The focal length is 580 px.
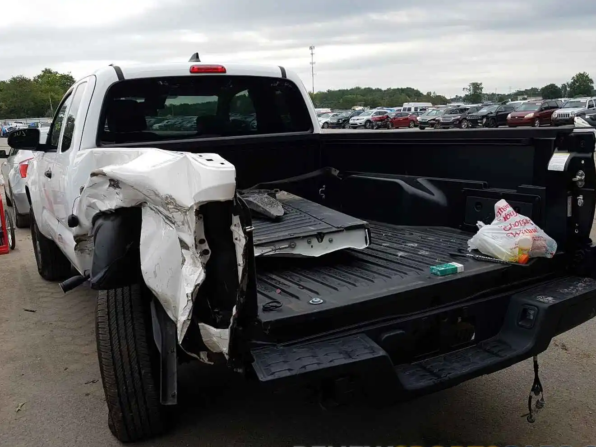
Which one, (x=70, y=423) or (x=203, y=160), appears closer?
(x=203, y=160)

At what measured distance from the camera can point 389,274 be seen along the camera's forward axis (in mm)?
3038

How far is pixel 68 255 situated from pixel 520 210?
10.7 ft

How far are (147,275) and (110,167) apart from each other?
2.05 feet

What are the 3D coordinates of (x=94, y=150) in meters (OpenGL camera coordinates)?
(-1.13, 0.41, -3.22)

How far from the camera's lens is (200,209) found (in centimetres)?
228

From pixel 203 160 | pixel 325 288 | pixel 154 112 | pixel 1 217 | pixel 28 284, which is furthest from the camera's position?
pixel 1 217

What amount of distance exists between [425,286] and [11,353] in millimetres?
3233

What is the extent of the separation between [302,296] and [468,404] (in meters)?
1.40

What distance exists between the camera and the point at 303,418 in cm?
334

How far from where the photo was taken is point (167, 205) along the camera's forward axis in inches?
90.8

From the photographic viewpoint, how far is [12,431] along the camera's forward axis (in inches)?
129

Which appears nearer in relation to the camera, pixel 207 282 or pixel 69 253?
pixel 207 282

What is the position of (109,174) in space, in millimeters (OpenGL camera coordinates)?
(-847, 221, -2615)

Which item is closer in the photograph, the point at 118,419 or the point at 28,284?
the point at 118,419

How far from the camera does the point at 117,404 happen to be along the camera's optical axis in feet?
9.62

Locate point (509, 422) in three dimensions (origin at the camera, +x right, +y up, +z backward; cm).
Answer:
(118, -111, -323)

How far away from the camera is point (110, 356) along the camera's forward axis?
289cm

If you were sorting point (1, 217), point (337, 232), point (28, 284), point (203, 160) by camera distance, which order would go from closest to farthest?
point (203, 160) → point (337, 232) → point (28, 284) → point (1, 217)

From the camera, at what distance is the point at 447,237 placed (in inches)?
146

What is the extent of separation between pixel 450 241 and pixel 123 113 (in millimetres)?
2430

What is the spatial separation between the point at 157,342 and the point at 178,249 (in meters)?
0.69

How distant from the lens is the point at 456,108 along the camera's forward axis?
40.9 meters
